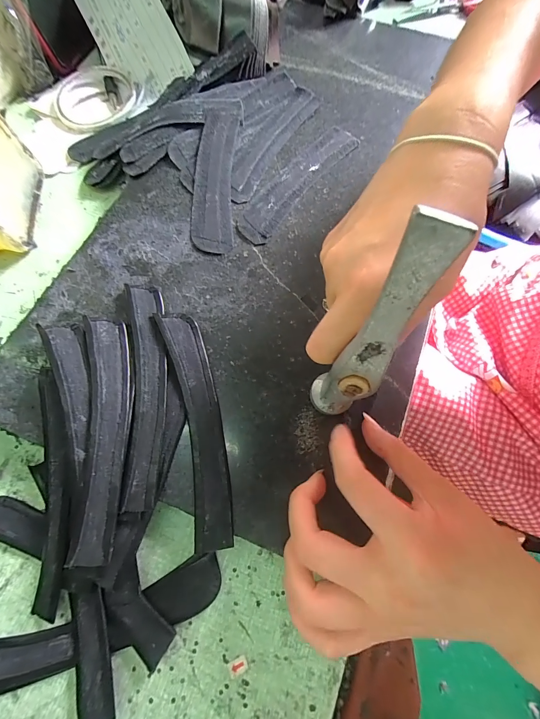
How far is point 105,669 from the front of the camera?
18.3 cm

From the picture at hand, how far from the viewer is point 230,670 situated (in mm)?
192

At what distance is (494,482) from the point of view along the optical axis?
0.30 meters

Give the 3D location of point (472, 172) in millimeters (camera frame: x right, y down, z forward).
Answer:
(96, -89, 148)

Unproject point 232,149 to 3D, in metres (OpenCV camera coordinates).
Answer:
(-0.037, -0.206, 0.304)

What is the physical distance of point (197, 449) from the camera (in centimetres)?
21.3

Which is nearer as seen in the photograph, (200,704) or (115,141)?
(200,704)

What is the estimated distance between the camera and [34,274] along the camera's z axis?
28.9 cm

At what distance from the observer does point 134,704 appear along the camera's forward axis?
186mm

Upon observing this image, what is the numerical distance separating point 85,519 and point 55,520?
0.03 metres

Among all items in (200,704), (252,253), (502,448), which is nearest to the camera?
(200,704)

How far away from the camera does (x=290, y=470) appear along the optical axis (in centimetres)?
21.1

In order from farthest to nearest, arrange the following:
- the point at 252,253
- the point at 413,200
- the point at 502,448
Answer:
the point at 502,448 > the point at 252,253 > the point at 413,200

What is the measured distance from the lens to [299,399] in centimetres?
22.8

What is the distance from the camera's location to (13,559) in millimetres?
210

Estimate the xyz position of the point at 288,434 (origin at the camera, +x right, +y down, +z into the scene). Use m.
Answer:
(0.013, 0.053, 0.219)

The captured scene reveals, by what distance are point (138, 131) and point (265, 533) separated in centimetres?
38.1

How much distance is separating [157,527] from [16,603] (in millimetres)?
96

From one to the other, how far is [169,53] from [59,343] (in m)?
0.35

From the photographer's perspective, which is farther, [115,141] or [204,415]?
[115,141]

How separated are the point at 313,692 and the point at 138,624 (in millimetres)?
114

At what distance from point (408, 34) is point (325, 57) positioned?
0.381 ft

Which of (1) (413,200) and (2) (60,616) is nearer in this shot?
(1) (413,200)
